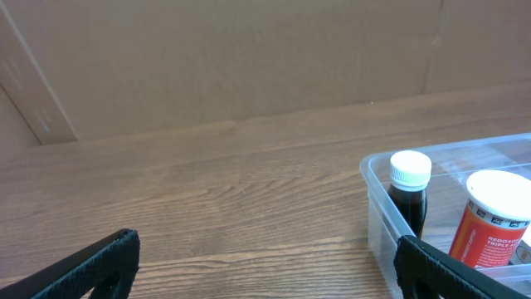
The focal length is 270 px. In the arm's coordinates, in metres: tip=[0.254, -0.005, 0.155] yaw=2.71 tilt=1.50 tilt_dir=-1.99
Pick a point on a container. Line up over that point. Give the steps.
Container: at (500, 153)
Spot straight below the gripper: below the picture
Offset right in the picture ≈ 0.218 m
Offset up in the picture ≈ 0.155 m
Picture right, in the arm's axes = (cos(yaw), sin(yaw)) = (cos(2.71), sin(2.71)) = (-0.908, 0.418)
Picture up, in the arm's axes = (-sin(yaw), cos(yaw)) = (-0.418, -0.908)
Move = offset right × picture right + offset up × picture up = 0.218 × (-0.908, 0.418) + 0.155 × (-0.418, -0.908) = (-0.263, -0.050) m
Goal = tip + move = (0.254, -0.005) + (-0.263, -0.050) = (-0.009, -0.055) m
Length of the move = √((-0.263)² + (-0.050)²) = 0.268 m
Lined up before the move (within 0.02 m)? 0.268 ≥ 0.02, so no
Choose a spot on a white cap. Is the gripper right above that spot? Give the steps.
White cap: at (410, 162)
Spot straight below the gripper: below the picture
Offset right in the picture ≈ 0.109 m
Offset up in the picture ≈ 0.113 m
Picture right, in the arm's axes = (cos(yaw), sin(yaw)) = (cos(2.71), sin(2.71)) = (-0.908, 0.418)
Picture up, in the arm's axes = (-sin(yaw), cos(yaw)) = (-0.418, -0.908)
Move = offset right × picture right + offset up × picture up = 0.109 × (-0.908, 0.418) + 0.113 × (-0.418, -0.908) = (-0.146, -0.057) m
Goal = tip + move = (0.254, -0.005) + (-0.146, -0.057) = (0.108, -0.062) m
Length of the move = √((-0.146)² + (-0.057)²) = 0.157 m
Lined up (within 0.02 m)? 0.157 ≥ 0.02, so no
